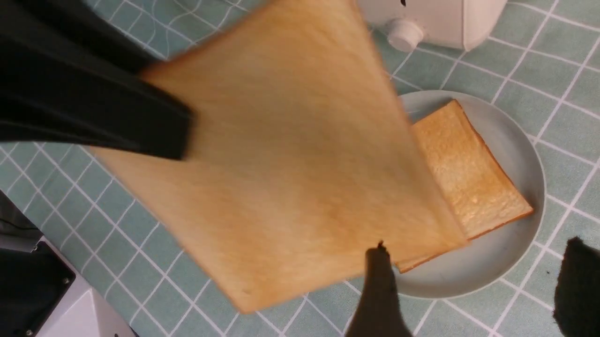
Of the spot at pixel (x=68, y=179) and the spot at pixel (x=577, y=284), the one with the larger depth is the spot at pixel (x=68, y=179).
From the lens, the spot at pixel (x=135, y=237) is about 0.49 metres away.
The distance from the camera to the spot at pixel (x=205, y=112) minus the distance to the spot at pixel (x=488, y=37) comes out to -0.27 metres.
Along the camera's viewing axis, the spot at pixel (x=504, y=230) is 0.36 metres out.
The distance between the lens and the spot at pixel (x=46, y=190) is 0.57 metres.
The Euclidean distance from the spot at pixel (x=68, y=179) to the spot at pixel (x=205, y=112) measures 0.50 metres.
